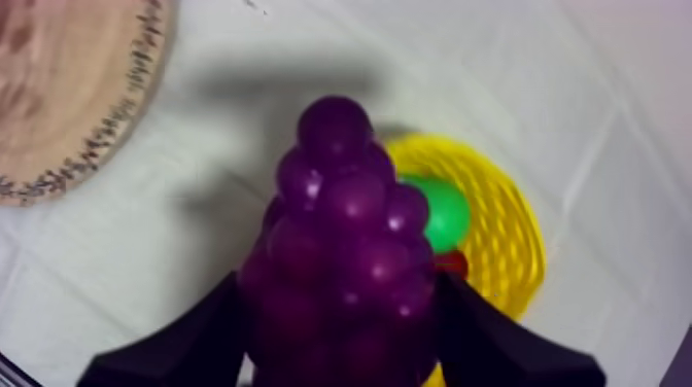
Q1. What is the distance between the basket at 509,237 and the grapes at 345,247, measured point to point (centimeters)?
A1. 24.1 centimeters

Q2. For this image, is the camera closer to the grapes at 345,247 or not, when compared with the pear at 445,214? Yes or no?
A2. yes

Q3. Is the basket at 509,237 in excess of 14 centimeters from the lens? Yes or no?
A3. yes

Q4. Let me know the depth of the point at 510,264. I need it in centimeters.
A4. 31.7 centimeters

Q5. Is the point at 330,116 less than 23 centimeters away from where the picture was taken? Yes or no?
A5. yes

Q6. Which is more close to camera, the point at 431,108 or the point at 678,345?
A6. the point at 431,108

